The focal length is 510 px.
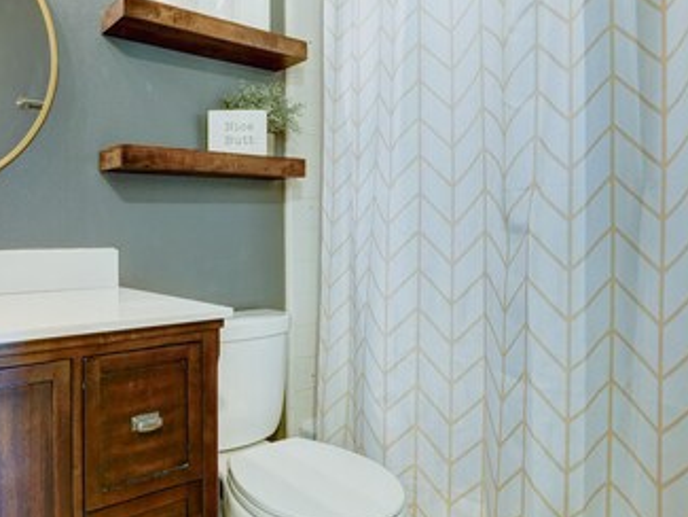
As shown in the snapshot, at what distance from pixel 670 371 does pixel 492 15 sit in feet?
3.04

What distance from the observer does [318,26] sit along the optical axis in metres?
1.93

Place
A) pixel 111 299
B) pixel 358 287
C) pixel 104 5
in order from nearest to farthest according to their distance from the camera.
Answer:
pixel 111 299 → pixel 104 5 → pixel 358 287

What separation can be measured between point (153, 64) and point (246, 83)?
353mm

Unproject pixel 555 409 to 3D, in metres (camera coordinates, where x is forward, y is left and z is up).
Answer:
(1.33, -0.45, -0.34)

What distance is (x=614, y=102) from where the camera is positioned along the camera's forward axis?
4.15 feet

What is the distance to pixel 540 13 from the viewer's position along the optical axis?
52.2 inches

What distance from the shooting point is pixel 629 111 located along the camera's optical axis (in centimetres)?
126

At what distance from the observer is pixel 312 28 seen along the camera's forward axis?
1906 millimetres

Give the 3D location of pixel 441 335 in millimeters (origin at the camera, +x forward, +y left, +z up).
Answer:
(1571, -246, -213)

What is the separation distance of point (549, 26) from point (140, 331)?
1.16 metres

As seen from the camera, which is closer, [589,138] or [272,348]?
[589,138]

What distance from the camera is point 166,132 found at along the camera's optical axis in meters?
1.52

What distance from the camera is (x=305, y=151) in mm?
1895

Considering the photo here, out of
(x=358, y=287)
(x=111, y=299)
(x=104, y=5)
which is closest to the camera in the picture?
(x=111, y=299)

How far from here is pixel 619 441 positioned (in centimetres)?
131

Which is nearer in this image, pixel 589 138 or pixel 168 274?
pixel 589 138

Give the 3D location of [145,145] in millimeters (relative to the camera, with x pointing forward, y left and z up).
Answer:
(1406, 592, 335)

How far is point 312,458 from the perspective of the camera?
140cm

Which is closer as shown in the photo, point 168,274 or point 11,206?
point 11,206

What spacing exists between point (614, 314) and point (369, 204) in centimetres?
71

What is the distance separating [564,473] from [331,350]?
76cm

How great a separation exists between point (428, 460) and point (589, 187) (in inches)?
33.7
